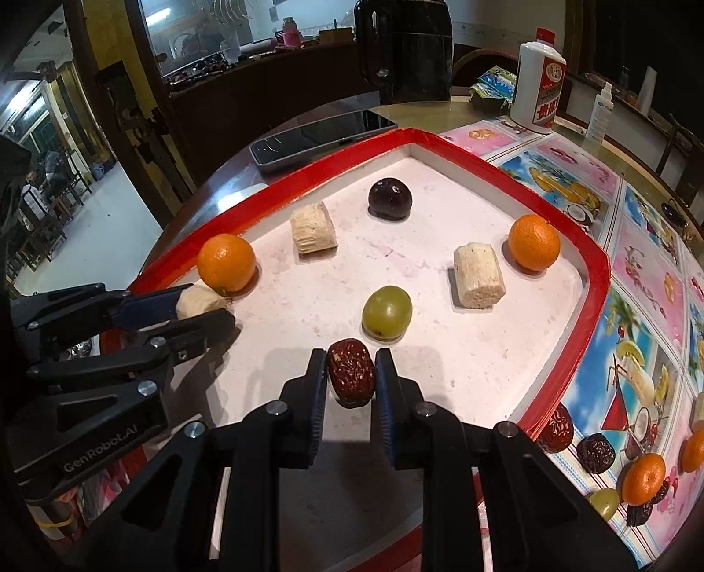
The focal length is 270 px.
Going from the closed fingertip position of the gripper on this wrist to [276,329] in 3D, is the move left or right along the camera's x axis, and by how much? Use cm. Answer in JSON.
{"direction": "left", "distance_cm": 4.1}

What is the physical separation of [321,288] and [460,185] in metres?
0.15

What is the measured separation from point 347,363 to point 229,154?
1.19m

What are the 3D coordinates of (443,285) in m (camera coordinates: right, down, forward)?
(0.054, -0.003, 0.150)

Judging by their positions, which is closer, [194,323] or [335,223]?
[194,323]

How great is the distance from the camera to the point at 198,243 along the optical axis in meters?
0.16

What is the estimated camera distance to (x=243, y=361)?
135 mm

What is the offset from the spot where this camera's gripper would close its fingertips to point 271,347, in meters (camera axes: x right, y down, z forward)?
(-0.043, -0.006, 0.009)

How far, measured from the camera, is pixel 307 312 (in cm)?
14.8

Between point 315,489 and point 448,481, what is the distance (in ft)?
0.26

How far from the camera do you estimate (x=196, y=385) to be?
0.13m

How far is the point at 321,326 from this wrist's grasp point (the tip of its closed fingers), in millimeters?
27

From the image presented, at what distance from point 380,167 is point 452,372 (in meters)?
0.18

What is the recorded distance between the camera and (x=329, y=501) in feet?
0.31

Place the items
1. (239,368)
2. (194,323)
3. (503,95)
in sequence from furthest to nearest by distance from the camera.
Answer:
(503,95), (239,368), (194,323)

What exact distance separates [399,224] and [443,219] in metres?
0.03

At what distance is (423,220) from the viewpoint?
179mm

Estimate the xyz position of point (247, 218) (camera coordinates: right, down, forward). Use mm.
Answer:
(-71, -49, 173)

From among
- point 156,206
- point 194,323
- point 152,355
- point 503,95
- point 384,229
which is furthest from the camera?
point 156,206

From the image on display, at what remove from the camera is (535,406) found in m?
0.10

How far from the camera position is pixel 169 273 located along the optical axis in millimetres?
154

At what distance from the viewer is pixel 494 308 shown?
139 mm

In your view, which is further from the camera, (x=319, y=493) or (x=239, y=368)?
(x=239, y=368)

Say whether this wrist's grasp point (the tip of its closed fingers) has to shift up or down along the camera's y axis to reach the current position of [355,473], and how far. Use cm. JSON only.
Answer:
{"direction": "down", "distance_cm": 4.6}

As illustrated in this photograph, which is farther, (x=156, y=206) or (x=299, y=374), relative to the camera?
(x=156, y=206)

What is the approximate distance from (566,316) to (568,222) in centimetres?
6.6

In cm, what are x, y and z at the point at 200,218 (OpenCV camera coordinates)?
(-14.3, -6.9, 22.7)
